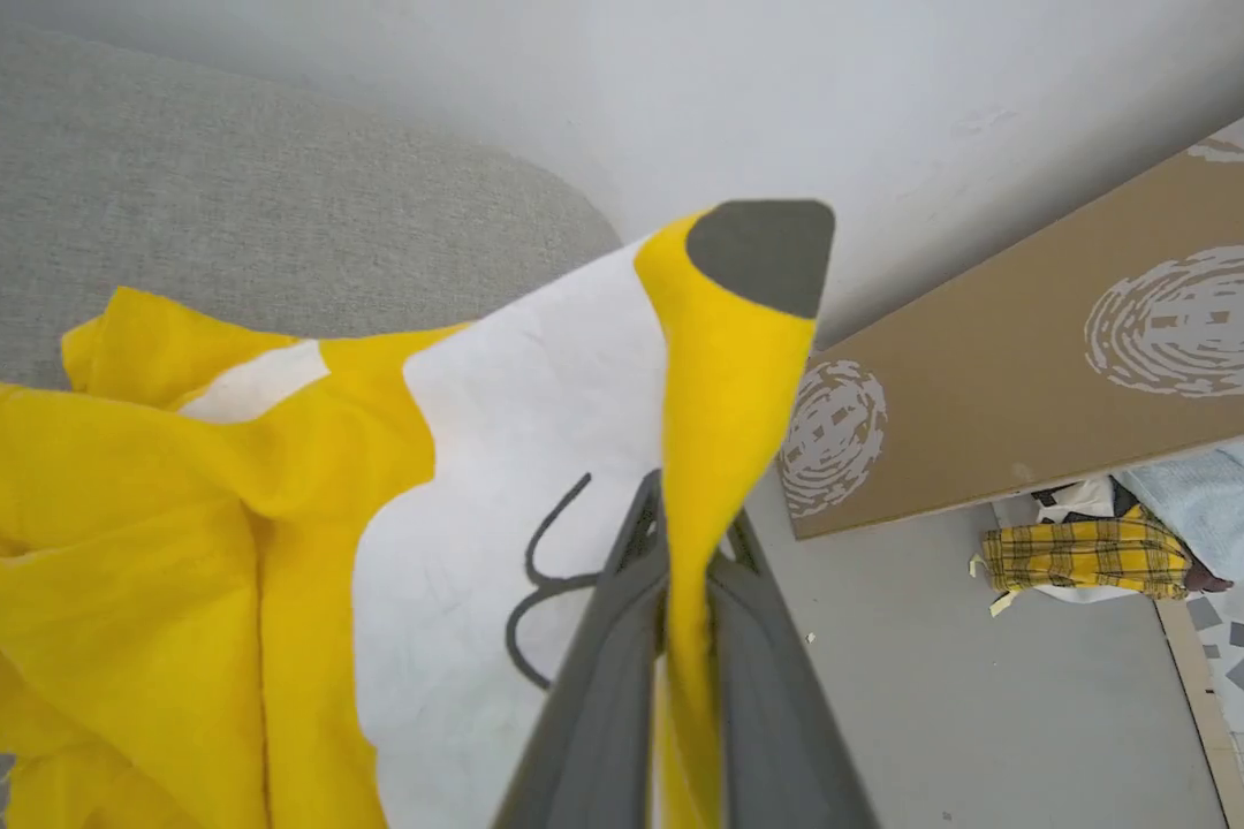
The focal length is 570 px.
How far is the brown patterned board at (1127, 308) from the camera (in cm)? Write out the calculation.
Physical size: about 22.4 cm
Endpoints: (1074, 212), (1203, 445)
Size in the image = sqrt((1203 - 1074)^2 + (445 - 212)^2) = 266 px
Depth = focal length * physical size / size in the image = 570 * 22.4 / 266 = 48.0 cm
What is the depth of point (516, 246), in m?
0.313
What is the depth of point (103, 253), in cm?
19.1
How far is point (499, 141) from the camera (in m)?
0.414
